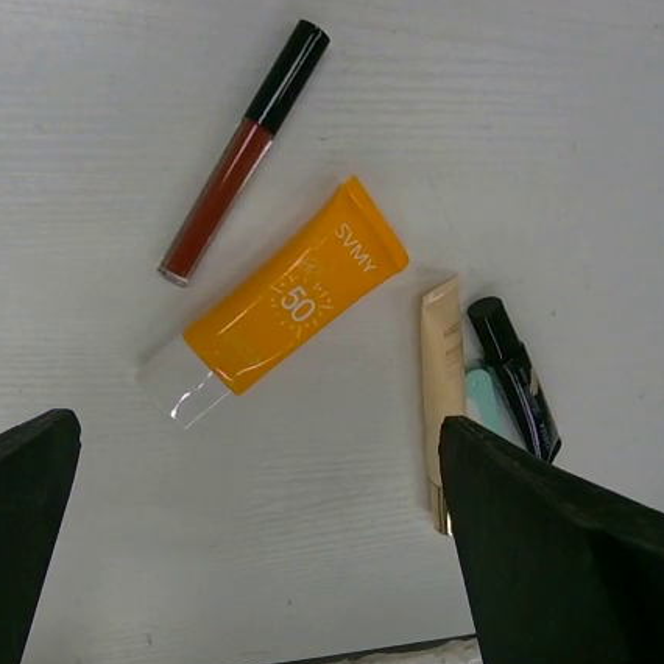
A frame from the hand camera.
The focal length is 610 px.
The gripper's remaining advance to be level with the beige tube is 7.5 cm.
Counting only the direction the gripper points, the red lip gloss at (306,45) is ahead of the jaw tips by 13.3 cm.
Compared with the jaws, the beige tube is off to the right.
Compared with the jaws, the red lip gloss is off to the right.
